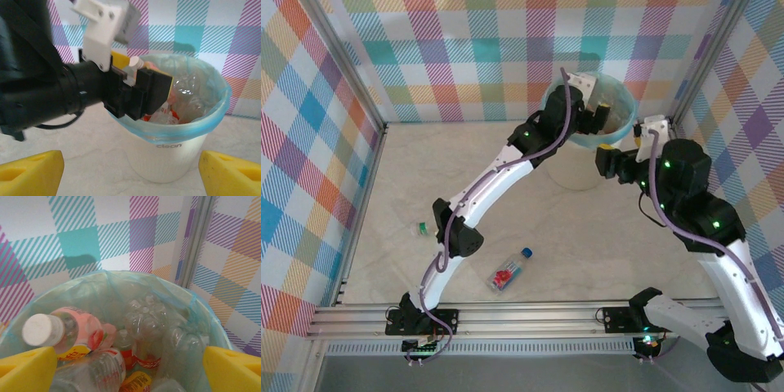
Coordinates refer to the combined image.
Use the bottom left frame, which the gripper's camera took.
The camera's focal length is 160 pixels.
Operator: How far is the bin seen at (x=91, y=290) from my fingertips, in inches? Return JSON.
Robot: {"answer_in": 8.5}
